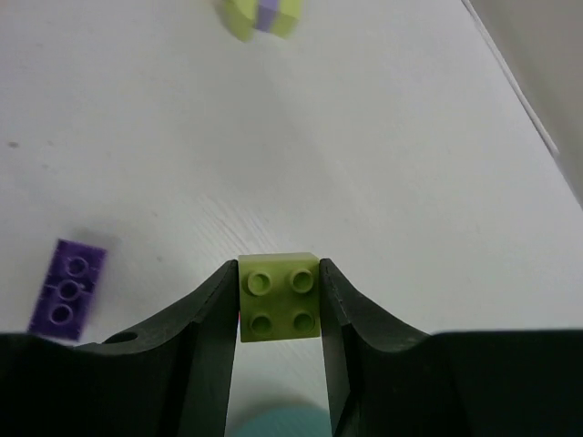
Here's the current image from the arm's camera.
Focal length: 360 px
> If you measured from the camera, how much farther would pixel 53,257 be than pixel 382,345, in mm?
172 millimetres behind.
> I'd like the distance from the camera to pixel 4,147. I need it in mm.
251 millimetres or so.
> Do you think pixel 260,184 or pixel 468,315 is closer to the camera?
That's pixel 260,184.
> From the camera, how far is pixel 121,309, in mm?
It's roughly 266 millimetres from the lens.
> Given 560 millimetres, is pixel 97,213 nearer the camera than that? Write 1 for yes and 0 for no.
1
